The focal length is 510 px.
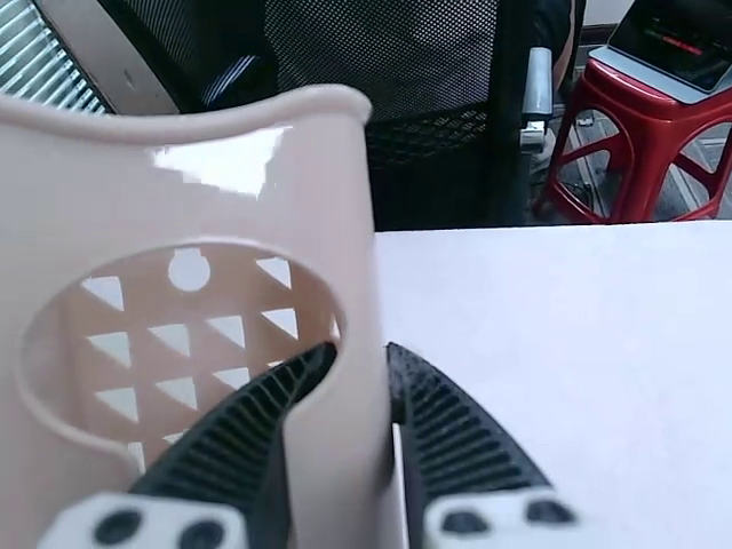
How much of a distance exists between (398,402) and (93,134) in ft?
0.313

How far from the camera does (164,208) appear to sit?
0.125m

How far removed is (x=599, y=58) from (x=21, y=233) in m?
1.239

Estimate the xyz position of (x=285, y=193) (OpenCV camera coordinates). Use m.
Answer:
(-0.023, -0.020, 0.128)

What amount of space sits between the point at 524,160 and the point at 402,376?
1.984ft

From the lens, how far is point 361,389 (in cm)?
11.9

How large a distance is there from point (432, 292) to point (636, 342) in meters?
0.135

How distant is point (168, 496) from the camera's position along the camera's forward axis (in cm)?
8.1

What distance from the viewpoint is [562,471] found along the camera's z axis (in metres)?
0.279

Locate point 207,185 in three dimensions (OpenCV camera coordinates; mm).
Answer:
(-41, -22, 125)

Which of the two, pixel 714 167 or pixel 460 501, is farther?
pixel 714 167

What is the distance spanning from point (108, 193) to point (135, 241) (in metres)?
0.013

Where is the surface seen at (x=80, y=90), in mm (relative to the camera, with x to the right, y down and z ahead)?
(-623, -387, 1088)

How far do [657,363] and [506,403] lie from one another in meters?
0.096

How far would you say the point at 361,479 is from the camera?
11.8 cm

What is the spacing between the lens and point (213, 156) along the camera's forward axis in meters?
0.126

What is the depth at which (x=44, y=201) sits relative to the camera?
0.123m

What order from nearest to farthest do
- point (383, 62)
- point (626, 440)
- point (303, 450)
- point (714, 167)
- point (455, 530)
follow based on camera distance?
point (455, 530)
point (303, 450)
point (626, 440)
point (383, 62)
point (714, 167)

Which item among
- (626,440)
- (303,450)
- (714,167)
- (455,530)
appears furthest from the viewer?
(714,167)

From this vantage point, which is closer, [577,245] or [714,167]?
[577,245]

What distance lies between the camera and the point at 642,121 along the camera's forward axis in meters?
1.038

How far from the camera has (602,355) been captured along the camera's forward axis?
0.323 m
